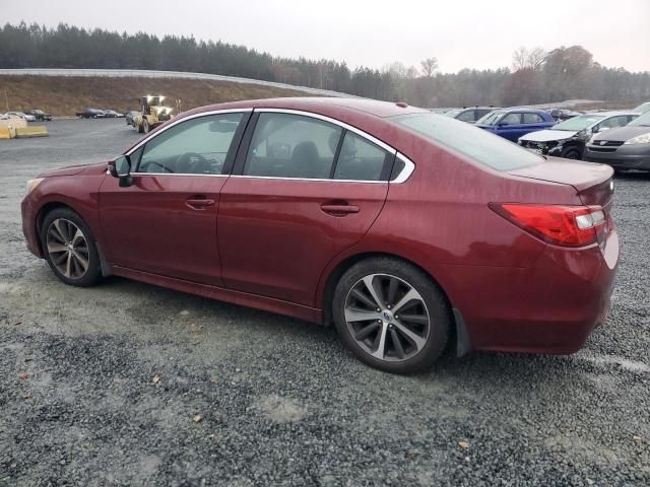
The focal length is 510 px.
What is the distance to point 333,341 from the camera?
11.5 ft

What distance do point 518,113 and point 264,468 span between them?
17208mm

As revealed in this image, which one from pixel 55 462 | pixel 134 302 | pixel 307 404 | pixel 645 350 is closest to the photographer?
pixel 55 462

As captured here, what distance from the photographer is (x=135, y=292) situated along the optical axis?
14.5 feet

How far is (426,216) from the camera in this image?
9.01ft

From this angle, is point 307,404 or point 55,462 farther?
point 307,404

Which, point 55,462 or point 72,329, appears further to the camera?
point 72,329

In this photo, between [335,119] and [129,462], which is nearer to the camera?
[129,462]

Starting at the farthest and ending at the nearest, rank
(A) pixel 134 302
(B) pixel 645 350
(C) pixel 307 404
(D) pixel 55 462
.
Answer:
1. (A) pixel 134 302
2. (B) pixel 645 350
3. (C) pixel 307 404
4. (D) pixel 55 462

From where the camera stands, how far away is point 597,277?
8.38 ft

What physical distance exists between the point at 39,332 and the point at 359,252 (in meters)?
2.42

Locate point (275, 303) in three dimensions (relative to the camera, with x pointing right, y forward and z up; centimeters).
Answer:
(-33, 340, -40)

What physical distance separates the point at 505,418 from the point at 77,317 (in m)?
3.12

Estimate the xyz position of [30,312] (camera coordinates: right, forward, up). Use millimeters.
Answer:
(-2296, 3990, -543)

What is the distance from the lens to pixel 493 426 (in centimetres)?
254

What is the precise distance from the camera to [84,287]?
178 inches

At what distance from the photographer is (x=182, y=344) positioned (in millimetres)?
3453

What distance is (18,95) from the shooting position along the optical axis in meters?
70.3

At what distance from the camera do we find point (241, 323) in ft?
12.4

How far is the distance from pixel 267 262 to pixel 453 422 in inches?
58.5

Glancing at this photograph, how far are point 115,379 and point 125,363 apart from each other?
204 millimetres

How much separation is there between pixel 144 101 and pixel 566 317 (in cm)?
3510

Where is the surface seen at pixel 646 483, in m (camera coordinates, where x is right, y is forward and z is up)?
(1.34, 2.13, -1.00)
